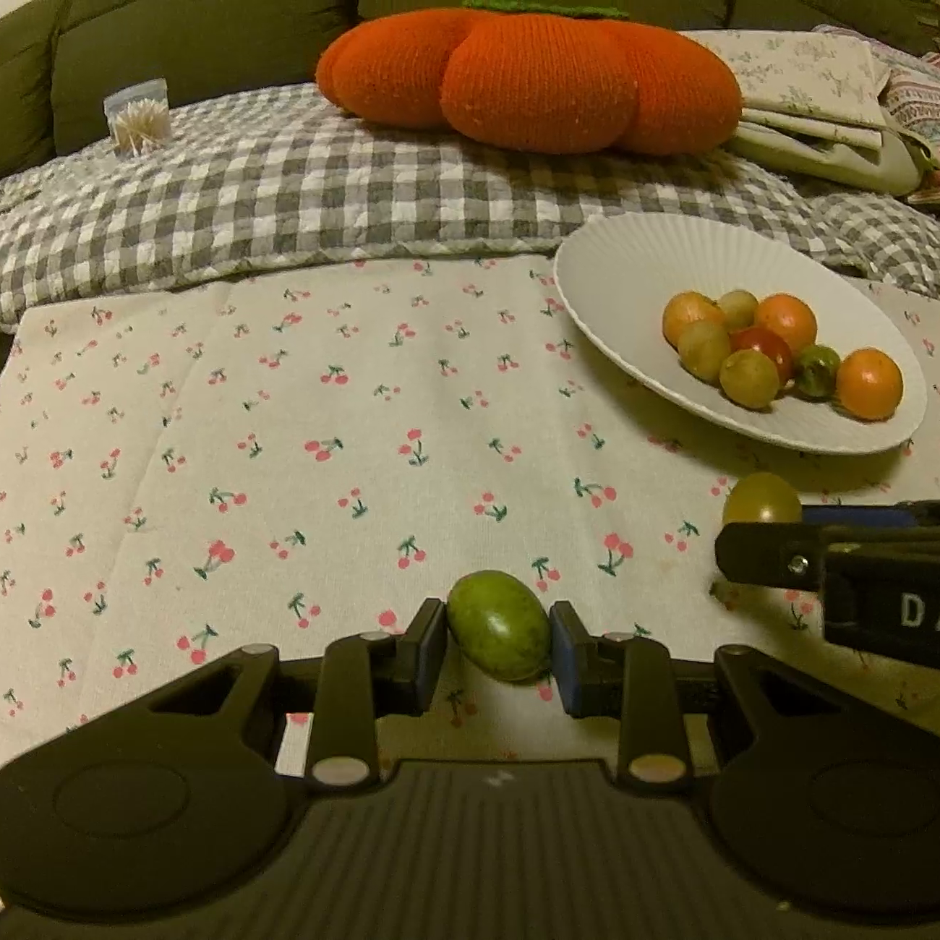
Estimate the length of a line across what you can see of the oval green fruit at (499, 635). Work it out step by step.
Real span ≈ 3.1 cm
Edge pixels: (499, 570), (499, 681)
Span in the image = 681 - 570 = 111 px
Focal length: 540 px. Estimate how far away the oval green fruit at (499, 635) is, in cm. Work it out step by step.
Distance from the camera = focal length * real span / span in the image = 540 * 3.1 / 111 = 15.1 cm
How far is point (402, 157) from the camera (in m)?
0.314
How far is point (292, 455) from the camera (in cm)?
21.9
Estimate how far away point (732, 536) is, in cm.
14.4
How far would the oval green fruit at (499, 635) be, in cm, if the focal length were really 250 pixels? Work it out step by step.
Distance from the camera = focal length * real span / span in the image = 250 * 3.1 / 111 = 7.0 cm
